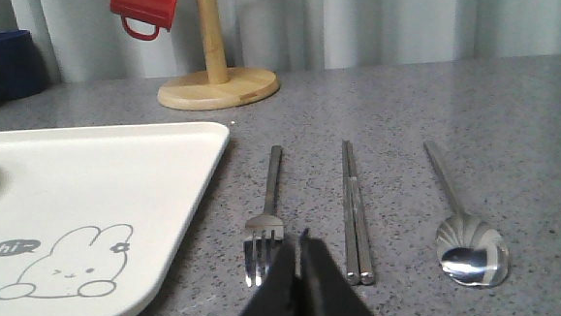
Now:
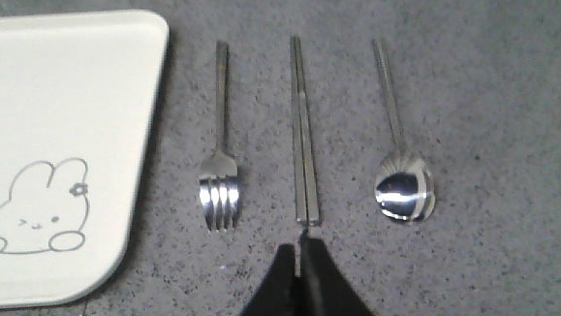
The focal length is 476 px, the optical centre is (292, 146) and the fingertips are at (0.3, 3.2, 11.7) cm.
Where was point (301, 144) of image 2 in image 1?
[353, 213]
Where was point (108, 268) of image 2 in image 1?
[132, 306]
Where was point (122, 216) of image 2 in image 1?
[157, 266]
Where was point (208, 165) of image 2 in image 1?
[253, 222]
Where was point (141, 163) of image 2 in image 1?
[186, 225]
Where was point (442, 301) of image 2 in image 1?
out of view
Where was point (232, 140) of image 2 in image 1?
[280, 213]
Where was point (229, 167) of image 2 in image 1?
[275, 224]
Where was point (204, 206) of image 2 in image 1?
[246, 262]
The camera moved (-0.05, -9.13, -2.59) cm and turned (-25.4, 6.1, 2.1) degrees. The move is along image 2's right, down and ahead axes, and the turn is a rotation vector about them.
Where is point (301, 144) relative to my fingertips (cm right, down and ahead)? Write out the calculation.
Same point in image 1: (353, 213)
Lens distortion: small
Corrected for the turn = (353, 213) rotated by (25.4, -6.1, -2.1) degrees = (301, -4)
Parallax in y = -4 − 144 = -148 px
Pixels from centre = -4 − 146 = -150 px
Depth = (focal length × move down − pixels from centre × move ahead) ÷ parallax = (476 × (-9.13) − (-150) × (-2.59)) ÷ (-148) = (-4345.88 − 388.5) ÷ (-148) = -4734.38 ÷ (-148) = 32.0 cm
Right of the camera = (x − centre x) × depth ÷ focal length = (301 − 292) × 32.0 ÷ 476 = 0.6 cm
Down from the camera = (y − centre y) × depth ÷ focal length = (144 − 146) × 32.0 ÷ 476 = -0.1 cm
From the fingertips = (right, down, depth) − fingertips = (0.6, -0.1, 32.0) − (0.3, 3.2, 11.7) = (0.3, -3.3, 20.3) cm
Between the fingers? no
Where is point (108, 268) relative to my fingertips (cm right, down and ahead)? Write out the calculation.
Same point in image 1: (132, 306)
Lens distortion: small
Corrected for the turn = (132, 306) rotated by (25.4, -6.1, -2.1) degrees = (84, 98)
Parallax in y = 98 − 268 = -170 px
Pixels from centre = 98 − 146 = -48 px
Depth = (focal length × move down − pixels from centre × move ahead) ÷ parallax = (476 × (-9.13) − (-48) × (-2.59)) ÷ (-170) = (-4345.88 − 124.32) ÷ (-170) = -4470.2 ÷ (-170) = 26.3 cm
Right of the camera ≈ -10.1 cm
Down from the camera ≈ 6.6 cm
From the fingertips = (right, down, depth) − fingertips = (-10.1, 6.6, 26.3) − (0.3, 3.2, 11.7) = (-10.4, 3.4, 14.6) cm
Between the fingers? no
